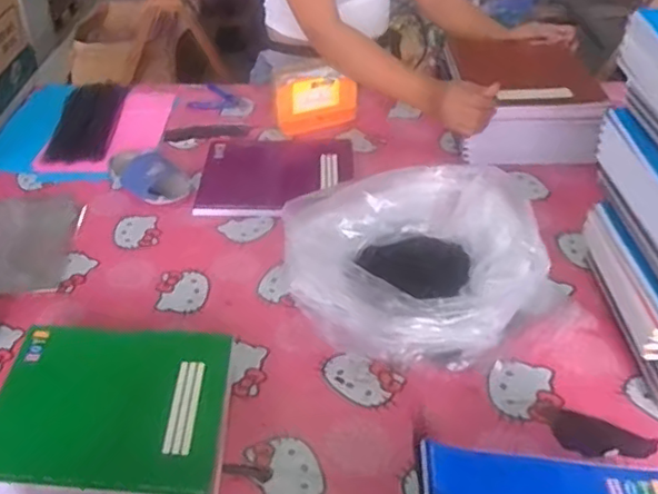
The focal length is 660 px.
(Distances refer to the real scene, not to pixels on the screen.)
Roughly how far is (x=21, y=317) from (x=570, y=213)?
0.806m

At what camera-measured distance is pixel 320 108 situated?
4.118ft

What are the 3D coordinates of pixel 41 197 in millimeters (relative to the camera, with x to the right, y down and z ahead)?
(-514, -86, 1117)

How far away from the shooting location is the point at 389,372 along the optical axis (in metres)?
0.815

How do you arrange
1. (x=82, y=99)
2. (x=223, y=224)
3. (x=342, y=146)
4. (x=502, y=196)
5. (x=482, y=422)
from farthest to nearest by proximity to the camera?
(x=82, y=99) → (x=342, y=146) → (x=223, y=224) → (x=502, y=196) → (x=482, y=422)

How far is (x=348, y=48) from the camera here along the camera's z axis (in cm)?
124.4

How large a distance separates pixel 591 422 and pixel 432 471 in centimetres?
23.4

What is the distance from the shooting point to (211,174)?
1119 millimetres

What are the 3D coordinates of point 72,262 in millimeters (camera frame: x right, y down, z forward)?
(-384, 24, 954)

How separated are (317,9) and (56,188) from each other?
0.584 metres

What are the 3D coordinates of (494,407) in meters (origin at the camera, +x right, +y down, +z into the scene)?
(0.171, 0.168, 0.788)

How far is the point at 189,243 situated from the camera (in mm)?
988

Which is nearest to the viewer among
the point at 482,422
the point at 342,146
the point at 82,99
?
the point at 482,422

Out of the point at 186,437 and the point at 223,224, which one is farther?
the point at 223,224

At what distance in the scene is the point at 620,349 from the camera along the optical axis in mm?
849

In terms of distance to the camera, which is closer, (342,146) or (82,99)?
(342,146)

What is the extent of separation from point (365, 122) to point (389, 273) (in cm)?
43.0

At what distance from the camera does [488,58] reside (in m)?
1.331

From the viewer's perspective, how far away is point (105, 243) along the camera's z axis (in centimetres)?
98.7

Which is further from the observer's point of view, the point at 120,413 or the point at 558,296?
the point at 558,296

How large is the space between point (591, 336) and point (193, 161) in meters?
0.659

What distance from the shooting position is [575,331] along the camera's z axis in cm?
86.7

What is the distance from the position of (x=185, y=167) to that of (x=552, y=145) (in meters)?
0.600
